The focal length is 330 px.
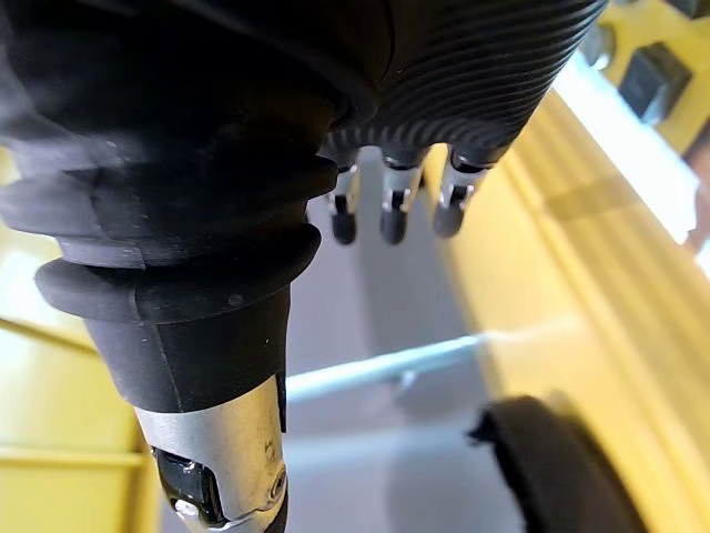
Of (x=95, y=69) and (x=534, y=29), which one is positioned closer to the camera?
(x=95, y=69)

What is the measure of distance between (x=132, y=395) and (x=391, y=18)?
87 millimetres

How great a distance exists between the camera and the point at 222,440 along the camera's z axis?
0.245 ft

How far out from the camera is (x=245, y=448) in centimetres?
7.8

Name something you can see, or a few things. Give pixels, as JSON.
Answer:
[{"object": "housing", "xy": [567, 466]}]

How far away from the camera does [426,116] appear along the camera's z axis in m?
0.10

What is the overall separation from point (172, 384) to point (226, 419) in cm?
1.4

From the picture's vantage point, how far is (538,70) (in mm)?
88

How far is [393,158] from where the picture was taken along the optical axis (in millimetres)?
154

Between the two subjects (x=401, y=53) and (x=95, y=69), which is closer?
(x=95, y=69)

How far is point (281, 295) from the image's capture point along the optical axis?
0.241 ft

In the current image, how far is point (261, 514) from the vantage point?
86 mm

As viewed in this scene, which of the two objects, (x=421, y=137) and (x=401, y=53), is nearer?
(x=401, y=53)

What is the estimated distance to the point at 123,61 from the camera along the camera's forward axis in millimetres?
39

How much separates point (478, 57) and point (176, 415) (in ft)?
0.34

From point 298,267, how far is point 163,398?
3.9 centimetres

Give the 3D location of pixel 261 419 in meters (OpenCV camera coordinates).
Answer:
(-0.020, 0.033, 0.079)

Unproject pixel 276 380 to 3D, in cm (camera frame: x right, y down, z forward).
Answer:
(-1.7, 2.4, 8.1)
